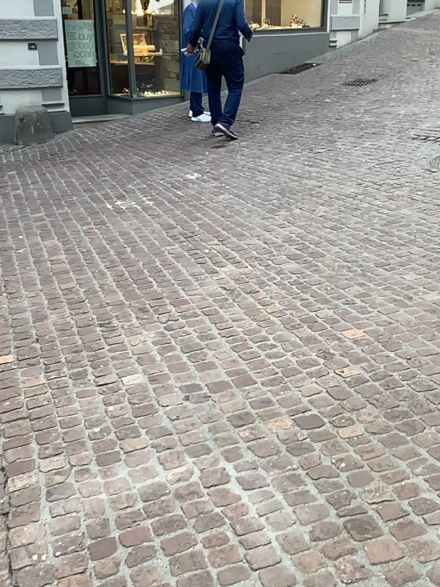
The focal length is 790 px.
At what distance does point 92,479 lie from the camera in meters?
2.69

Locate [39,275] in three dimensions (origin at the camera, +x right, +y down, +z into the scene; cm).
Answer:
(-111, -11, 496)

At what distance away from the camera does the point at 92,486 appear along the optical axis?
104 inches

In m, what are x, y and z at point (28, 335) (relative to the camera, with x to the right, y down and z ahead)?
(-0.97, 0.21, 4.05)

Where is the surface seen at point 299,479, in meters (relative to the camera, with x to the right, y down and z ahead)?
(0.26, 0.61, 2.55)

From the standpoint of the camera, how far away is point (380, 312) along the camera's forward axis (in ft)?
12.6

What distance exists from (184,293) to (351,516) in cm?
223

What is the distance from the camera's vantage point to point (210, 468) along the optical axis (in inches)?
105

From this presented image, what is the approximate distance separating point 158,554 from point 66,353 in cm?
168

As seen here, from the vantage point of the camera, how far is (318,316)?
3878mm

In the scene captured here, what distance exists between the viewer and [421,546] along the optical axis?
7.09 feet

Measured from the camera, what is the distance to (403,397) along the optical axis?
3.01 meters

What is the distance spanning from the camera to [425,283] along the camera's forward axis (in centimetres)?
418

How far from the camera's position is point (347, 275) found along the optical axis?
439 cm
